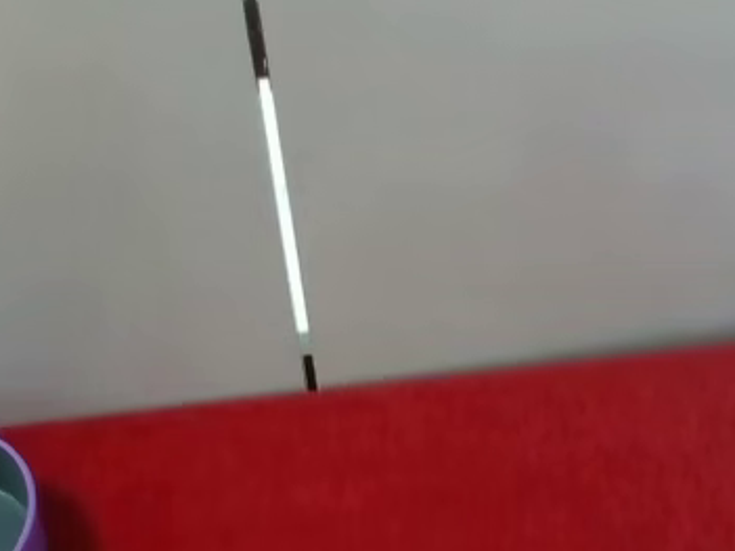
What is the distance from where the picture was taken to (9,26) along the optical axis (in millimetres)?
551

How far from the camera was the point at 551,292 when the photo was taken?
66.3cm

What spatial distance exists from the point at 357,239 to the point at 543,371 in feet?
0.400

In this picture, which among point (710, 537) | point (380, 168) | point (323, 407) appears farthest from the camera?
point (323, 407)

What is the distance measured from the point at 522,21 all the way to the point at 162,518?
0.282m

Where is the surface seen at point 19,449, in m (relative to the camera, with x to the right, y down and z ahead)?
(-0.179, 0.089, 0.648)

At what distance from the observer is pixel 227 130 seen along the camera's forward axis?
59.0 centimetres

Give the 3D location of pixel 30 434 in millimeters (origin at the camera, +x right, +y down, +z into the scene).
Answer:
(-176, 83, 657)

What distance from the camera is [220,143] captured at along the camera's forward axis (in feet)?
1.946

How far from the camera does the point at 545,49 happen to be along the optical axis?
580 millimetres

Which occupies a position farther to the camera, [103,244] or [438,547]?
[103,244]

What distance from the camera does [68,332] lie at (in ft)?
2.131

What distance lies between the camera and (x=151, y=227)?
61.7 cm

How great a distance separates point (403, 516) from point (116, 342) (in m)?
0.179

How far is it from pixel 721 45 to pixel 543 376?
0.184 meters

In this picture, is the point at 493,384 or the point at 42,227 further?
the point at 493,384

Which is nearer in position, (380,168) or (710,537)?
(710,537)

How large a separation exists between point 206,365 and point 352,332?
0.080 meters

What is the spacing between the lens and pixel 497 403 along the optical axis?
648 mm

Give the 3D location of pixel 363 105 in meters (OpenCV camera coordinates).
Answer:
(-0.002, -0.077, 0.588)

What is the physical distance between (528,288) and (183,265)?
177mm

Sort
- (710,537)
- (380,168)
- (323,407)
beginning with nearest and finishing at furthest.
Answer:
(710,537), (380,168), (323,407)

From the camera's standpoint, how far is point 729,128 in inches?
24.21
